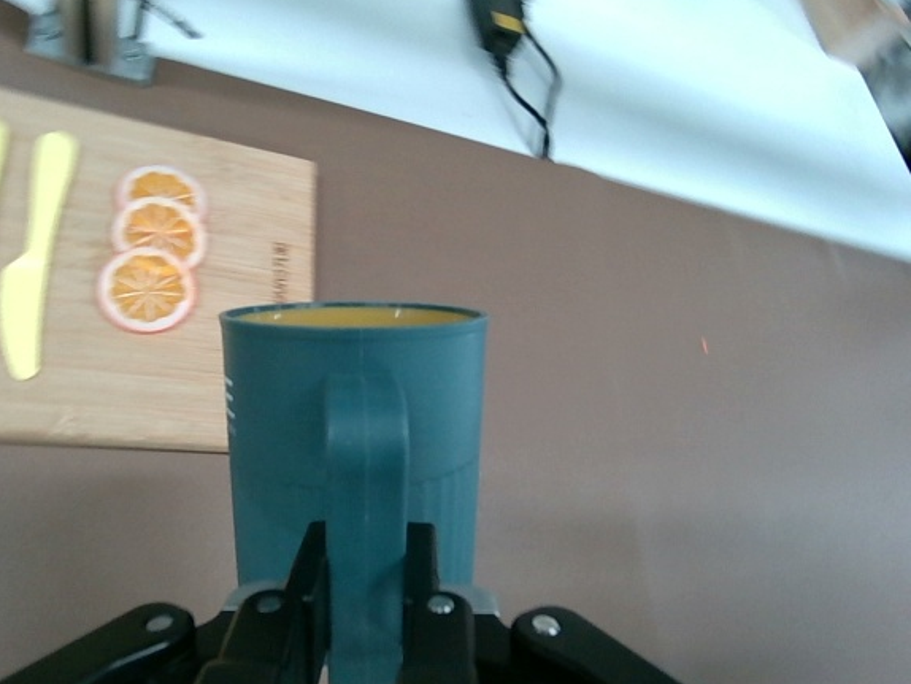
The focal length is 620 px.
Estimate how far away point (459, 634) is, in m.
0.11
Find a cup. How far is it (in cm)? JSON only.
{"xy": [356, 440], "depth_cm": 13.0}
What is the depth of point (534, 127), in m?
0.66
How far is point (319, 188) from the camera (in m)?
0.51
